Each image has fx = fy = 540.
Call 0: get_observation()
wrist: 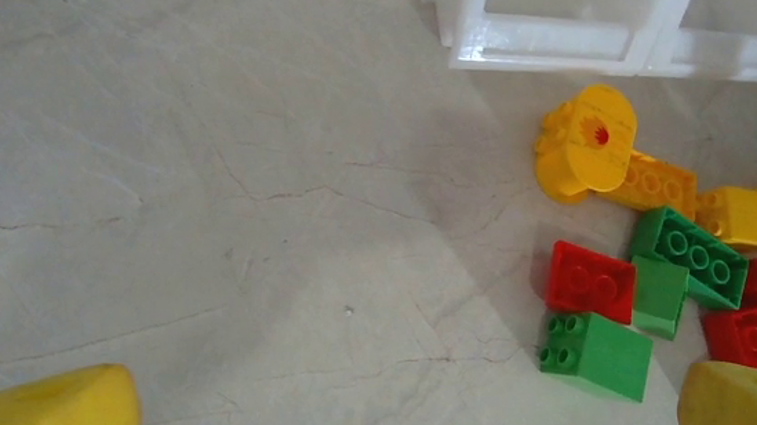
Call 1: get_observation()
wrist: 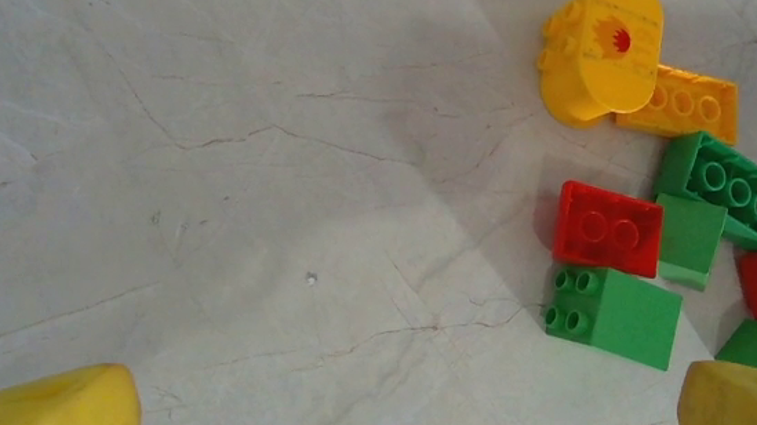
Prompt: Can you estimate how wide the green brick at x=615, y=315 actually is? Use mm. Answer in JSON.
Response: {"answer_mm": 31}

